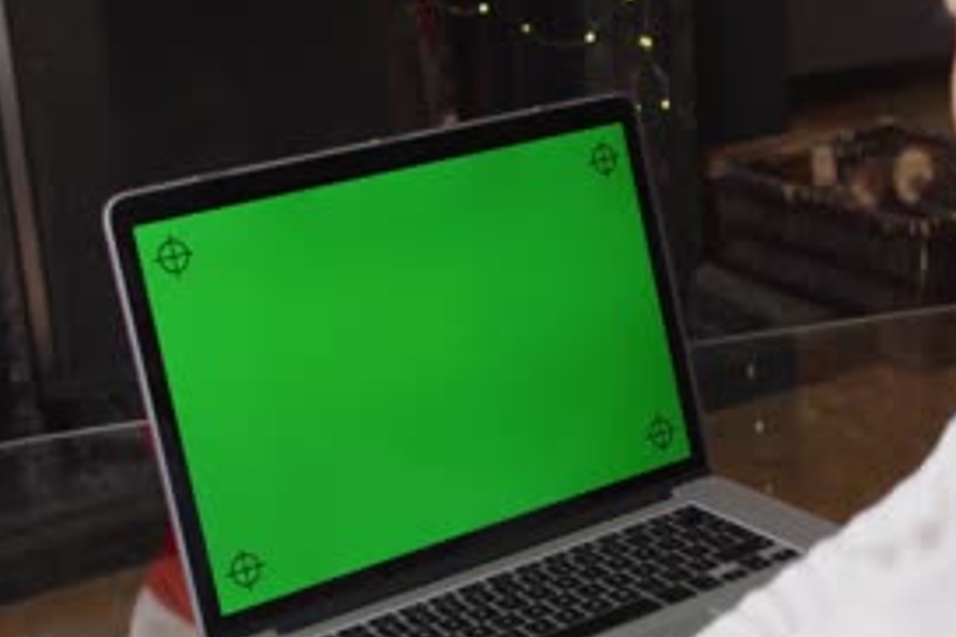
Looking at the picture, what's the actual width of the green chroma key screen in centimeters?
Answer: Approx. 27cm.
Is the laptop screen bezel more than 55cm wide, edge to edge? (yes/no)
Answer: No.
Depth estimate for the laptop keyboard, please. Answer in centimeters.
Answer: Approx. 166cm.
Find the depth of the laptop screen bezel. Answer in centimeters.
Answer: Approx. 168cm.
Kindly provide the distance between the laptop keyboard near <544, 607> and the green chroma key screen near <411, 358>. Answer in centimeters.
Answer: Approx. 15cm.
